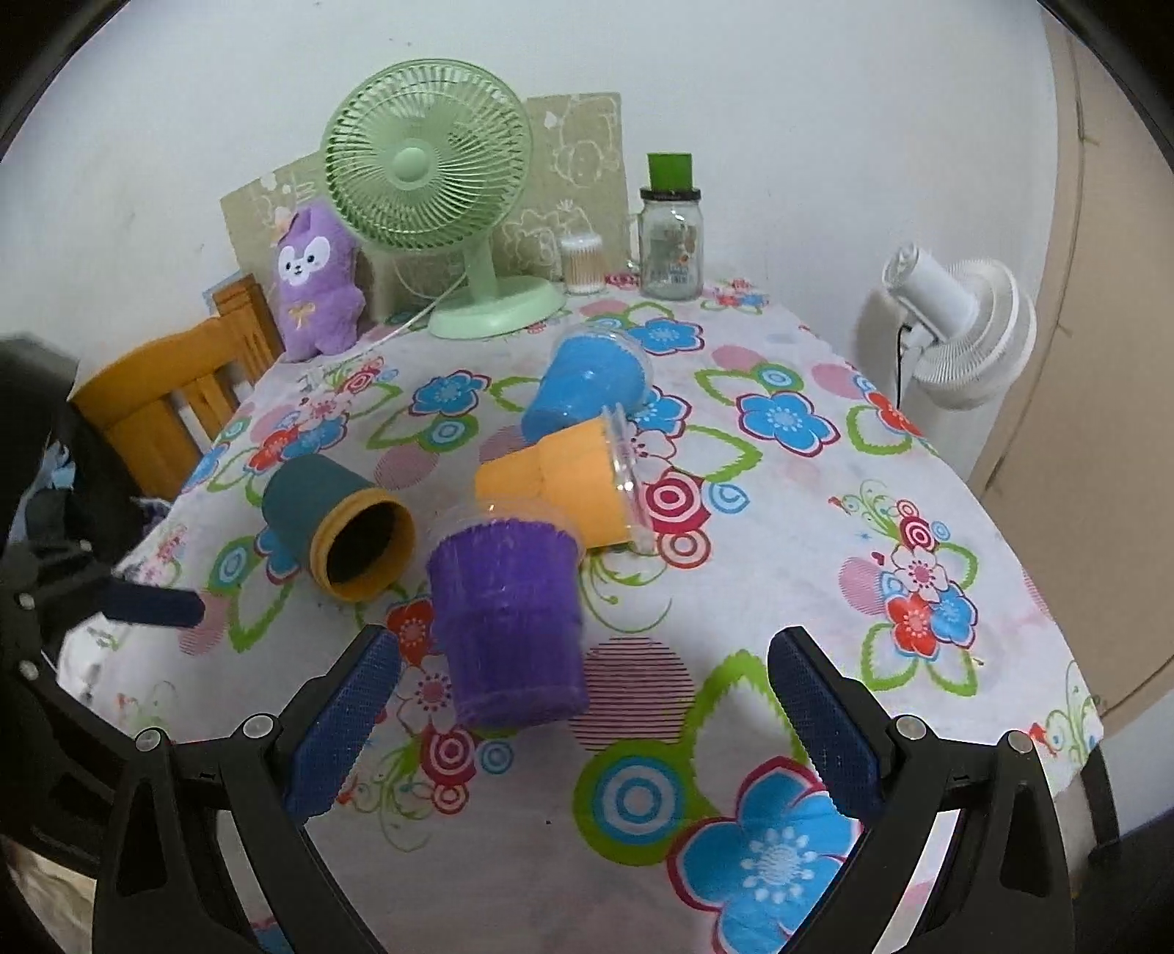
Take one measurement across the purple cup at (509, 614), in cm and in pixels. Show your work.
Real size ~ 5.9 cm
Edges: (434, 617), (581, 612)
Size in the image = sqrt((581 - 434)**2 + (617 - 612)**2) = 147 px
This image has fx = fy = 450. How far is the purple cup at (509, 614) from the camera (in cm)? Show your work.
Depth = focal length * real size / size in the image = 450 * 5.9 / 147 = 18.1 cm
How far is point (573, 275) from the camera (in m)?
0.54
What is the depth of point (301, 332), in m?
0.49
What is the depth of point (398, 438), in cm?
35.4
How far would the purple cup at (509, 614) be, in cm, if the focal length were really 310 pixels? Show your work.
Depth = focal length * real size / size in the image = 310 * 5.9 / 147 = 12.4 cm
